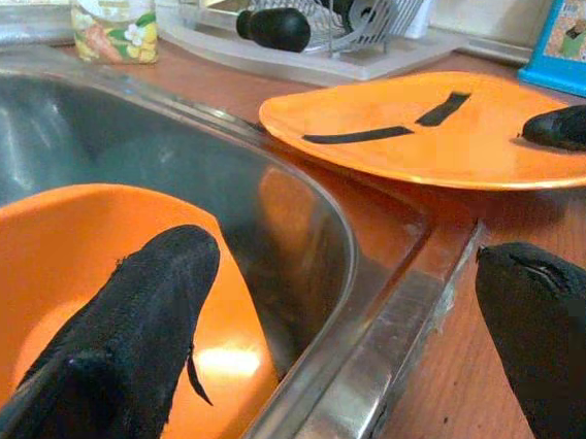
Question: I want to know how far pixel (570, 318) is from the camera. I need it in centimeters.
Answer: 6.7

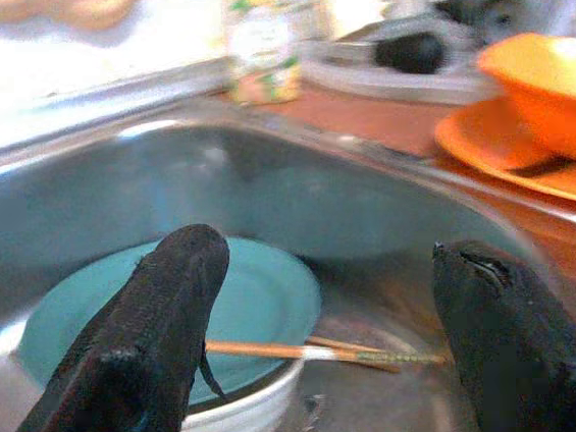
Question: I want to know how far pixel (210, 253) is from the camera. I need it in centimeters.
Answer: 9.2

